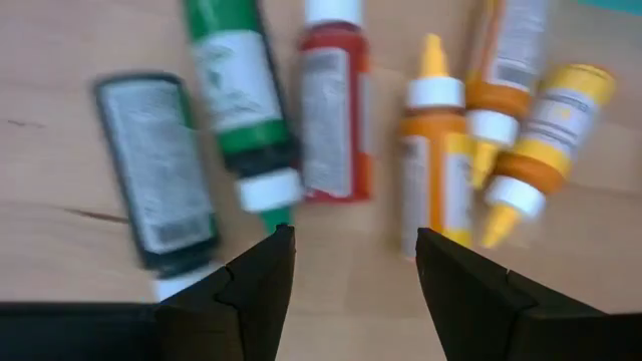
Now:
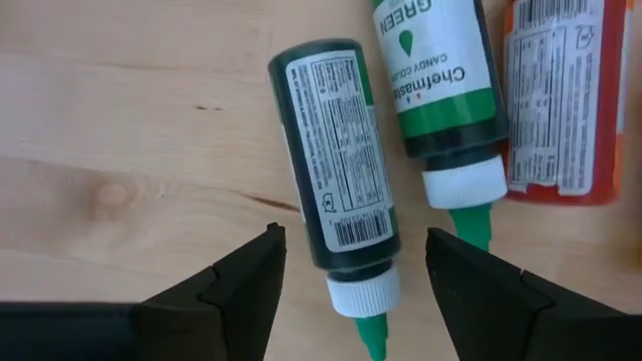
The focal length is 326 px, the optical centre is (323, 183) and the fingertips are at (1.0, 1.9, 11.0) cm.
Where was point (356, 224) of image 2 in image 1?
[176, 227]
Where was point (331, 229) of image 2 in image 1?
[152, 232]
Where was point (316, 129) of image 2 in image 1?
[136, 146]
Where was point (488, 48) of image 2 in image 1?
[280, 89]
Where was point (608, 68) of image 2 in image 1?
[353, 109]
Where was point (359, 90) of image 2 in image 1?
[174, 115]
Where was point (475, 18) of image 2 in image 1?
[267, 67]
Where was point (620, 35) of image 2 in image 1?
[359, 89]
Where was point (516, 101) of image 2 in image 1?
[303, 128]
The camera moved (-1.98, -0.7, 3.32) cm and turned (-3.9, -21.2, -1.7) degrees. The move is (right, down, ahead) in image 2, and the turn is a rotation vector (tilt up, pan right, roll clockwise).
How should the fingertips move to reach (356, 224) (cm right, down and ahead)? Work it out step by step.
In image 1: (176, 227)
Lens distortion: small
With the camera's turn undone = (176, 227) rotated by (3.9, 21.2, 1.7) degrees = (305, 199)
Shift in x = 305 − 356 = -51 px
Pixels from centre = 305 − 323 = -18 px
Depth = (focal length × move right − pixels from centre × move ahead) / shift = (326 × (-1.98) − (-18) × 3.32) / (-51) = (-645.48 − (-59.76)) / (-51) = -585.72 / (-51) = 11.5 cm
Right of the camera = (x − centre x) × depth / focal length = (356 − 323) × 11.5 / 326 = 1.2 cm
Down from the camera = (y − centre y) × depth / focal length = (224 − 183) × 11.5 / 326 = 1.4 cm
Offset = (right, down, depth) − fingertips = (1.2, 1.4, 11.5) − (1.0, 1.9, 11.0) = (0.2, -0.5, 0.5) cm
Between the fingers? maybe
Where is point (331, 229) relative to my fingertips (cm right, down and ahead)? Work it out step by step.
In image 1: (152, 232)
Lens distortion: small
With the camera's turn undone = (152, 232) rotated by (3.9, 21.2, 1.7) degrees = (286, 202)
Shift in x = 286 − 331 = -45 px
Pixels from centre = 286 − 323 = -37 px
Depth = (focal length × move right − pixels from centre × move ahead) / shift = (326 × (-1.98) − (-37) × 3.32) / (-45) = (-645.48 − (-122.84)) / (-45) = -522.64 / (-45) = 11.6 cm
Right of the camera = (x − centre x) × depth / focal length = (331 − 323) × 11.6 / 326 = 0.3 cm
Down from the camera = (y − centre y) × depth / focal length = (229 − 183) × 11.6 / 326 = 1.6 cm
Offset = (right, down, depth) − fingertips = (0.3, 1.6, 11.6) − (1.0, 1.9, 11.0) = (-0.7, -0.3, 0.6) cm
Between the fingers? maybe
